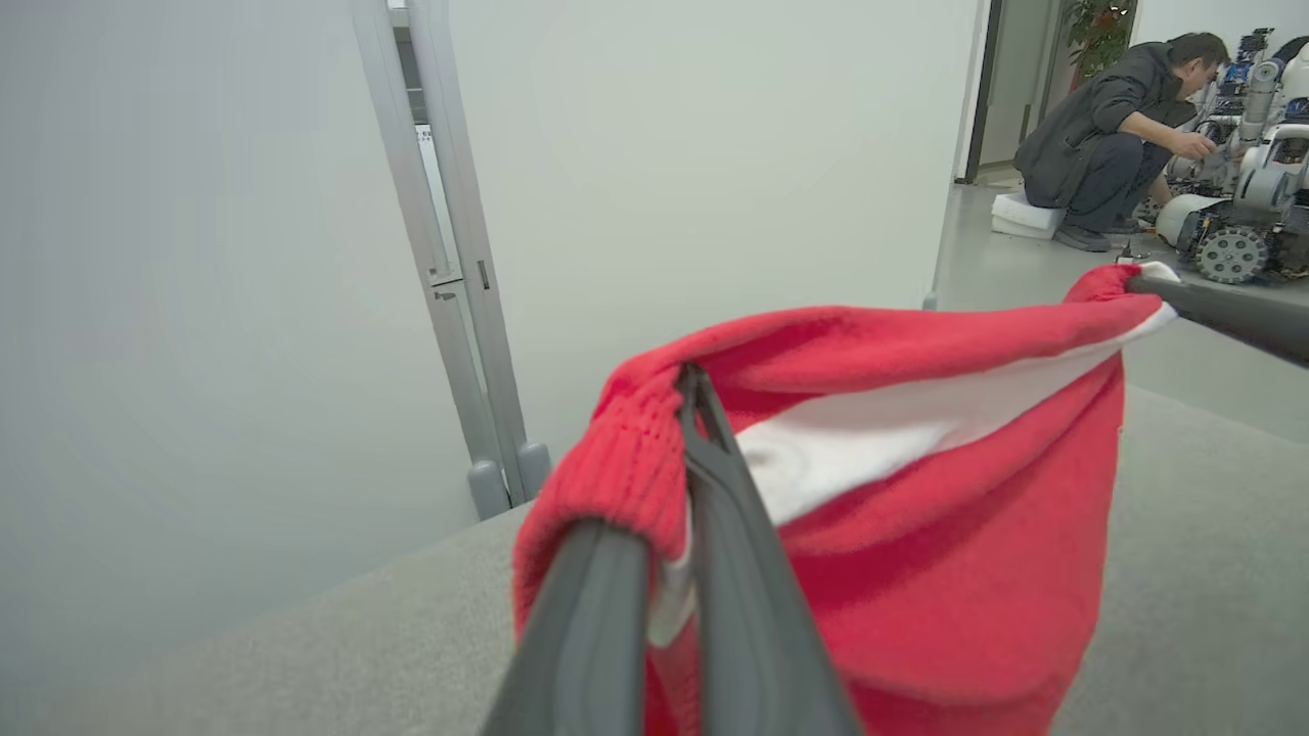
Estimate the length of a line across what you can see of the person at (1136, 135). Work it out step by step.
Actual span: about 53.1 cm
Edges: (1090, 79), (1163, 168)
Apparent span = sqrt((1163 - 1090)^2 + (168 - 79)^2) = 115 px
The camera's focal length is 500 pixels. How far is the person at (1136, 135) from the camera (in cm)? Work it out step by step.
Depth = focal length * actual span / apparent span = 500 * 53.1 / 115 = 230.9 cm
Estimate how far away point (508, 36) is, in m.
0.523
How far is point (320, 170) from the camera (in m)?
0.478
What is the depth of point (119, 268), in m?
0.420
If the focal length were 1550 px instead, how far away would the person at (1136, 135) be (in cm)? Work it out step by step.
Depth = focal length * actual span / apparent span = 1550 * 53.1 / 115 = 715.7 cm
